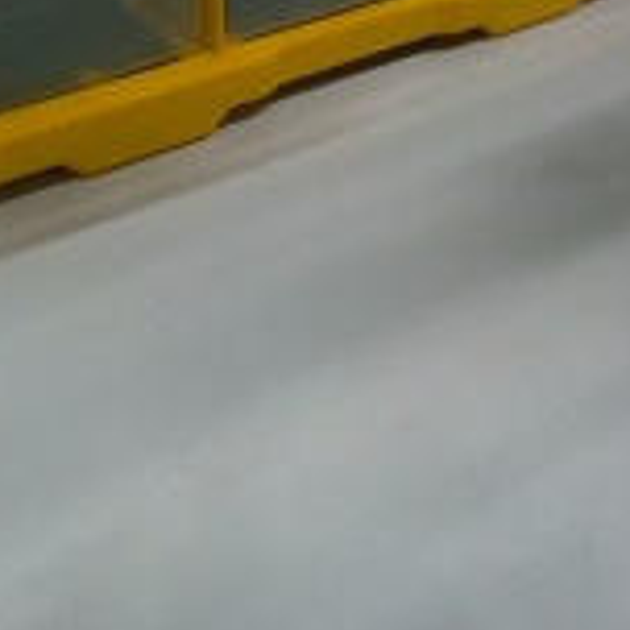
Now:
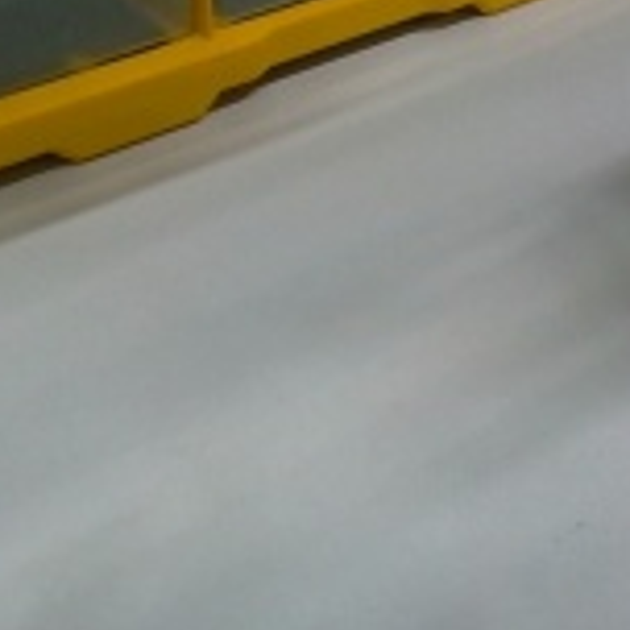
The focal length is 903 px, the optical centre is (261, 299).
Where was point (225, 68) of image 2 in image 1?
[236, 85]
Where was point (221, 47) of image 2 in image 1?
[232, 64]
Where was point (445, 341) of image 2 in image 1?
[451, 362]
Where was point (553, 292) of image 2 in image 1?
[559, 314]
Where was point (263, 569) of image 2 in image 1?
[268, 587]
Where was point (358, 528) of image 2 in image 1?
[364, 547]
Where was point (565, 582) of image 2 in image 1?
[571, 605]
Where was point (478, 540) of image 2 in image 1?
[484, 562]
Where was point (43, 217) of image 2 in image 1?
[51, 230]
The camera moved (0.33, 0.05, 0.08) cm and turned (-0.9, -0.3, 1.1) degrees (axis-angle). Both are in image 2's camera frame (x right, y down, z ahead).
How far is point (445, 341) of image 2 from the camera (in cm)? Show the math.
Same point in image 1: (451, 362)
Lens distortion: small
Without the rotation = (451, 362) rotated by (0.9, 0.3, -1.1) degrees = (457, 344)
Disparity in x = 457 - 445 = 12 px
Pixels from centre = 457 - 261 = 196 px
Depth = (focal length * move right - pixels from centre * move ahead) / disparity = (903 * 0.33 - 196 * 0.08) / 12 = (297.99 - 15.68) / 12 = 282.31 / 12 = 23.5 cm
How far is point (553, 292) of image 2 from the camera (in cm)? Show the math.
Same point in image 1: (559, 314)
Lens distortion: small
Without the rotation = (559, 314) rotated by (0.9, 0.3, -1.1) degrees = (564, 294)
Disparity in x = 564 - 553 = 11 px
Pixels from centre = 564 - 261 = 303 px
Depth = (focal length * move right - pixels from centre * move ahead) / disparity = (903 * 0.33 - 303 * 0.08) / 11 = (297.99 - 24.24) / 11 = 273.75 / 11 = 24.9 cm
